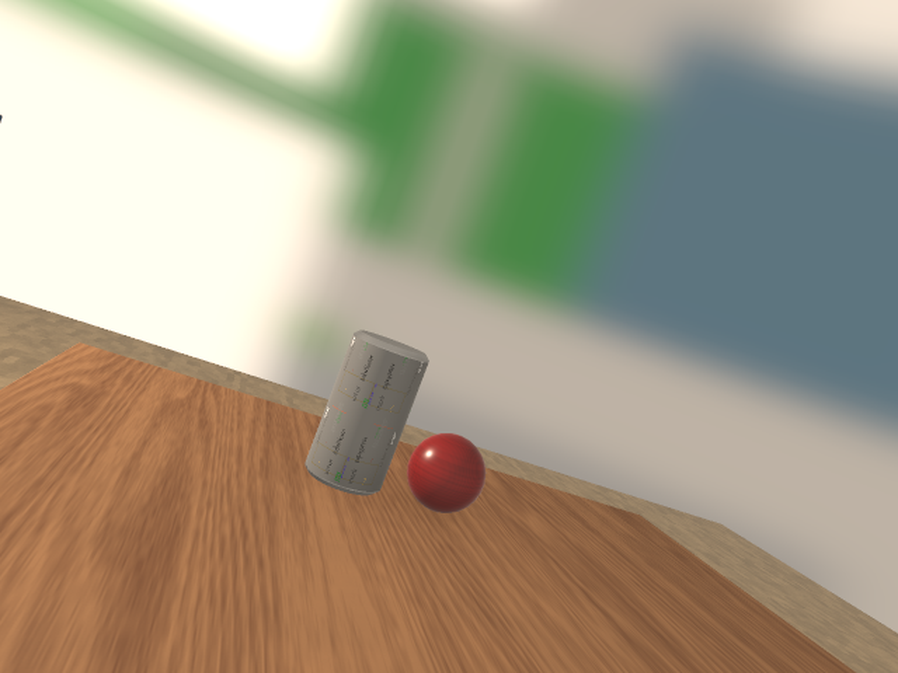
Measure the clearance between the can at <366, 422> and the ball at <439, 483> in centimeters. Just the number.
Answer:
1.5
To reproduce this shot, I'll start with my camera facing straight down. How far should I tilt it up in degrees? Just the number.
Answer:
88
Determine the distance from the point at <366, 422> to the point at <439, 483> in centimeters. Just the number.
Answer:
7.7
